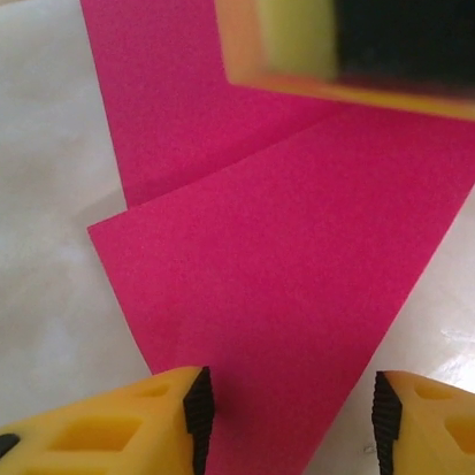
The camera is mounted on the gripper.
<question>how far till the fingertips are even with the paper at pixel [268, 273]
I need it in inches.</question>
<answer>The paper at pixel [268, 273] is 0.9 inches ahead.</answer>
